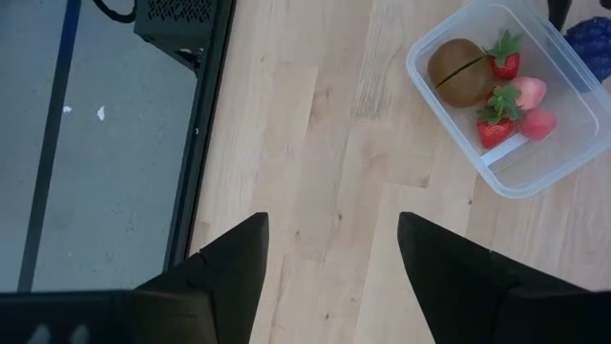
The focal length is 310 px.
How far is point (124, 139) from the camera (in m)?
1.28
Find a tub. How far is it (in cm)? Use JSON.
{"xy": [563, 67], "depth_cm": 27.1}
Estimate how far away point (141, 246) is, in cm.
126.5
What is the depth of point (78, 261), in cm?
131.4
